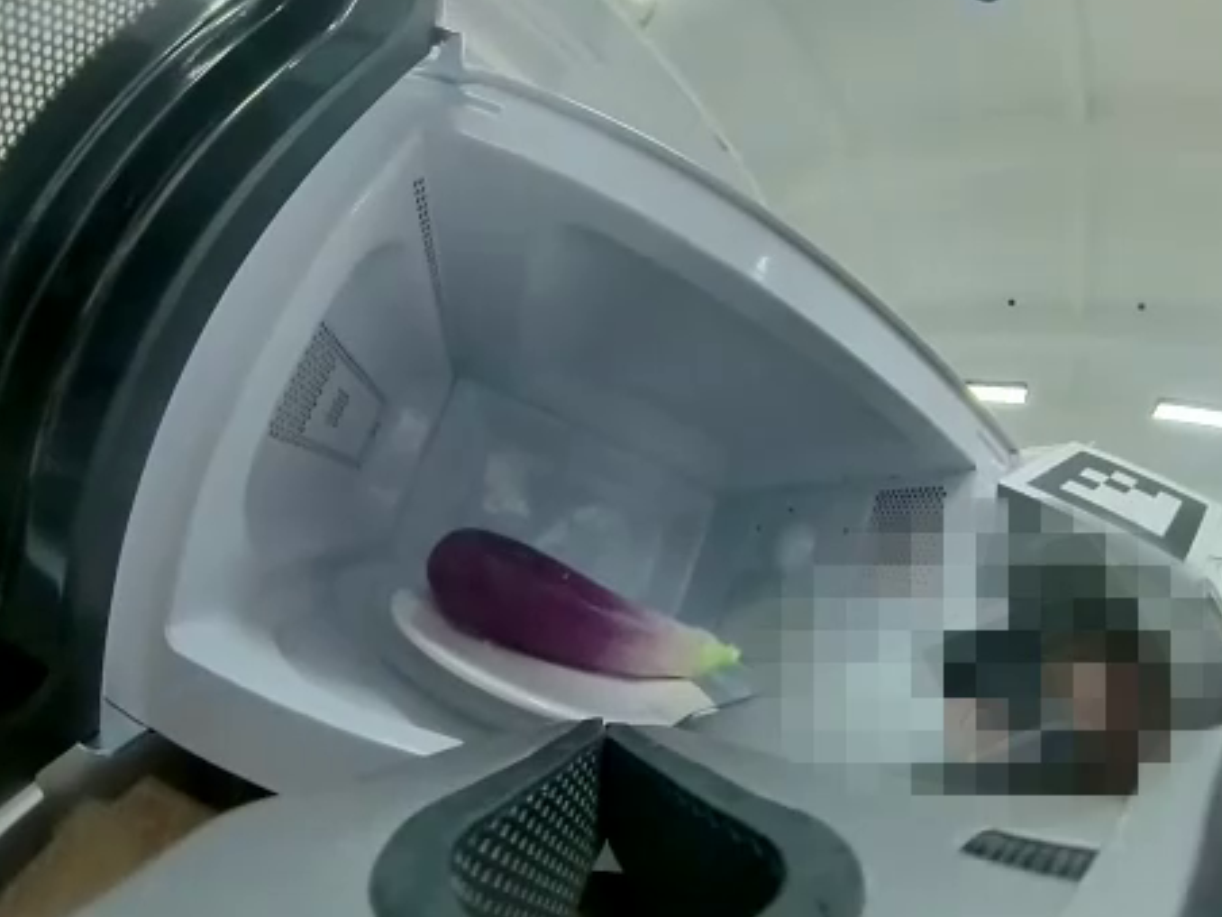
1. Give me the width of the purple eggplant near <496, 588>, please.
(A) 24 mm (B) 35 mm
(B)
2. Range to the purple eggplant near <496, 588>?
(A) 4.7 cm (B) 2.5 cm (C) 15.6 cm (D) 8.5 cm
(C)
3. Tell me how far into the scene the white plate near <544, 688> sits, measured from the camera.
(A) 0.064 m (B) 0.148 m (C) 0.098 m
(B)
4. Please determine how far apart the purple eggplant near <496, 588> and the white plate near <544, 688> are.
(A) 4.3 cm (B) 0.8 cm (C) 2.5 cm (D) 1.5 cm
(A)
